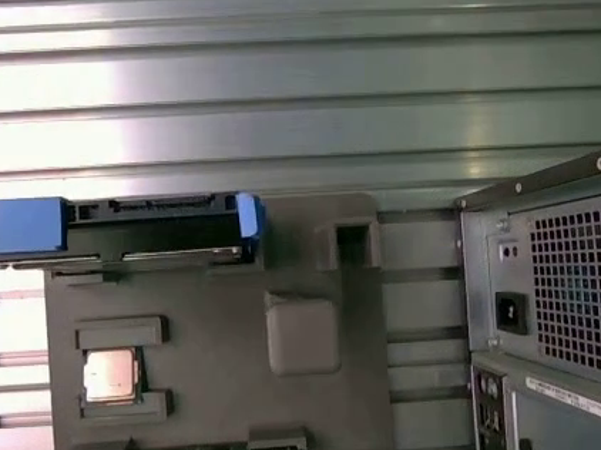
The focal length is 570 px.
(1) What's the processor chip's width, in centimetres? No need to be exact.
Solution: 3 cm
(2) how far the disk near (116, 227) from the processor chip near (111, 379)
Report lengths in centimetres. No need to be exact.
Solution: 16 cm
